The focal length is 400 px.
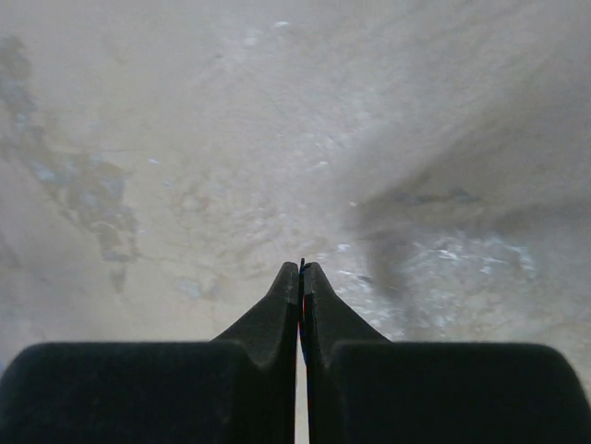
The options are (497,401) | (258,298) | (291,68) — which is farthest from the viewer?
(258,298)

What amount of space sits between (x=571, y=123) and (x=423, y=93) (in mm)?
41

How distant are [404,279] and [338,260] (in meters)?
0.029

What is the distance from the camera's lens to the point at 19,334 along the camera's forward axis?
511 millimetres

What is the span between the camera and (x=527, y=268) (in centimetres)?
13.1

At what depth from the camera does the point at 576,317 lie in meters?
0.130

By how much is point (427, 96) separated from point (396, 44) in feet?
0.059

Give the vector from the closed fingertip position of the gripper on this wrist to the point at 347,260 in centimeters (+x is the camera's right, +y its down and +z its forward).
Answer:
(2.0, -0.1, 2.1)

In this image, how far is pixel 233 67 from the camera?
6.08 inches

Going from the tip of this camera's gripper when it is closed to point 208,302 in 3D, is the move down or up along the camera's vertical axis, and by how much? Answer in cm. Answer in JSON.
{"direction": "down", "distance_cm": 3.1}

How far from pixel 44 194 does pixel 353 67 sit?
10.05 inches

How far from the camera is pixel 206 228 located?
21.0 cm

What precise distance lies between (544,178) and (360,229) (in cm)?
6.6

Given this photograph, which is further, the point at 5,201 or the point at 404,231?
the point at 5,201

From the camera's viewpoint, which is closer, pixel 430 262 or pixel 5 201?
pixel 430 262

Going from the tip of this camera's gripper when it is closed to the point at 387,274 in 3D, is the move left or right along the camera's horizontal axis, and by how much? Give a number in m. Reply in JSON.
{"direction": "right", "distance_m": 0.035}

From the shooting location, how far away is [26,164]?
0.281 m

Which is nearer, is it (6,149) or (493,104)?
(493,104)

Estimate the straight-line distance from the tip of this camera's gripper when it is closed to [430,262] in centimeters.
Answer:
4.9

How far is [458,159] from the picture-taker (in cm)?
12.6

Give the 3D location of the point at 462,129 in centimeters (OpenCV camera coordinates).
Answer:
(5.1, -2.8, 12.2)

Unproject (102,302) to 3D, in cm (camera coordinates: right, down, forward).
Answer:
(-15.5, 6.5, 32.5)

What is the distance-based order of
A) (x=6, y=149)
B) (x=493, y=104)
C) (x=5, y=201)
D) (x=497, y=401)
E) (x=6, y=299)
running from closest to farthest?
(x=497, y=401), (x=493, y=104), (x=6, y=149), (x=5, y=201), (x=6, y=299)

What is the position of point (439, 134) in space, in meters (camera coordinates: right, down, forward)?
(0.046, -0.028, 0.126)

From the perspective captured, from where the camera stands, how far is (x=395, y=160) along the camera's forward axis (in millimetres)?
138

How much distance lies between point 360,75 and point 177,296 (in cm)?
18.7

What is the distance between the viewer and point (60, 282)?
352 millimetres
